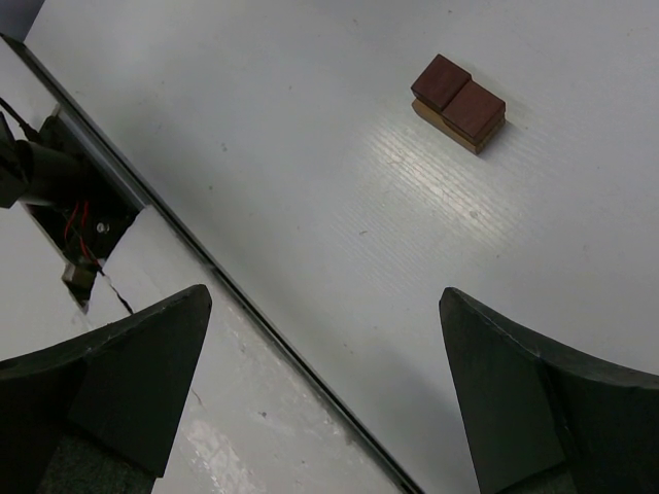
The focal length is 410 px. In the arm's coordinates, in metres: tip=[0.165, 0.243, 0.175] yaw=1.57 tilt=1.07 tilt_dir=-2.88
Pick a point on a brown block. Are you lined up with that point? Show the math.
Brown block: at (443, 79)
Spot straight below the gripper: (425, 298)
Offset right in the image ≈ 0.024 m
Offset up in the image ≈ 0.145 m
Image right, in the arm's axes = (cos(yaw), sin(yaw)) = (cos(1.57), sin(1.57)) = (0.001, 1.000)
Image up, in the arm's axes = (-sin(yaw), cos(yaw)) = (-1.000, 0.001)
Move = offset right × image right + offset up × image up = 0.024 × (0.001, 1.000) + 0.145 × (-1.000, 0.001) = (-0.145, 0.024) m
Target = tip + move = (0.165, 0.243) + (-0.145, 0.024) = (0.020, 0.267) m
Distance to move = √((-0.145)² + 0.024²) = 0.147 m
Lined up (within 0.02 m)? 0.147 ≥ 0.02, so no
